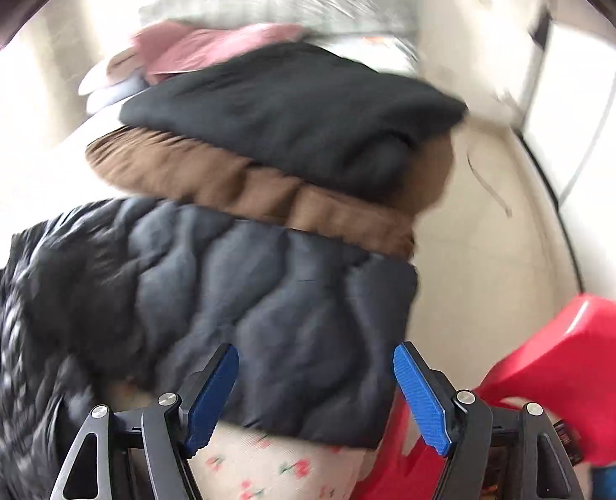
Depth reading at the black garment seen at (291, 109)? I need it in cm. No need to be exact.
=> Roughly 19 centimeters
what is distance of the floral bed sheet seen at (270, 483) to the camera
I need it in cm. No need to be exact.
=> Roughly 11 centimeters
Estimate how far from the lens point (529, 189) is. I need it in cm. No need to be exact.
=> Roughly 84 centimeters
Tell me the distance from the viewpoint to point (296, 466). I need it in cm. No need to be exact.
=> Roughly 11 centimeters
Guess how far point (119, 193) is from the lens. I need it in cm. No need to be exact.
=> Roughly 27 centimeters
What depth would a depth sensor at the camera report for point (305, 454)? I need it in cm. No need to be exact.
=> Roughly 12 centimeters
